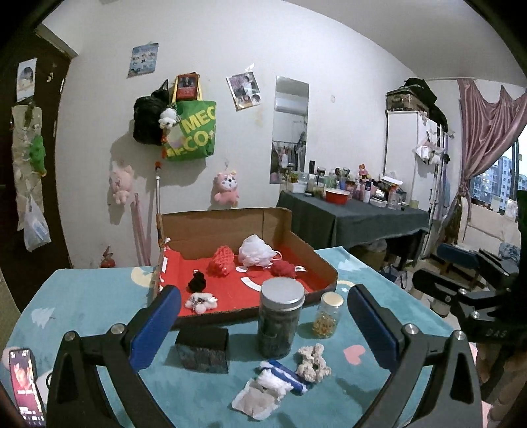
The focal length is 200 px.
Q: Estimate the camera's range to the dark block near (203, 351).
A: 21.0 cm
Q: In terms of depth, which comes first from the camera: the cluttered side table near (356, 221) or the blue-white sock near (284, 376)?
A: the blue-white sock
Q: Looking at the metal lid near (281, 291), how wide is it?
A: 5.4 cm
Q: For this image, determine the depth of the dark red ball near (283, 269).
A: 47.2 cm
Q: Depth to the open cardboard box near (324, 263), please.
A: 42.7 cm
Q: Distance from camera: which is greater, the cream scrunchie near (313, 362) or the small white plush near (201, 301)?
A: the small white plush
